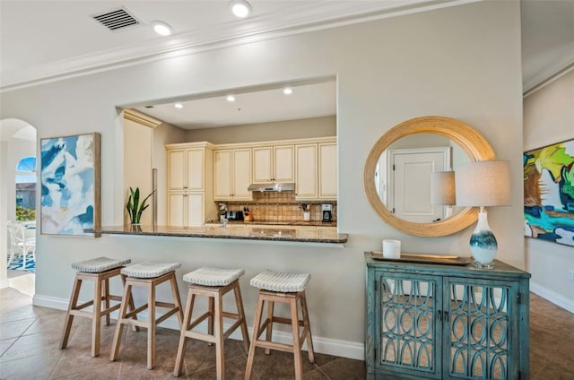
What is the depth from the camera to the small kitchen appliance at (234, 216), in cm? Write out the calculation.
Edge pixels: (225, 215), (243, 215)
Real span across the view: about 34.9 cm
Span in the image = 243 - 225 = 18 px
Focal length: about 260 px
Depth = focal length * real span / span in the image = 260 * 34.9 / 18 = 504.1 cm
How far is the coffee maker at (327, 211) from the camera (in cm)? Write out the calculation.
Edge pixels: (326, 203), (327, 222)
Real span across the view: about 33.5 cm
Span in the image = sqrt((327 - 326)^2 + (222 - 203)^2) = 19 px
Depth = focal length * real span / span in the image = 260 * 33.5 / 19 = 458.4 cm
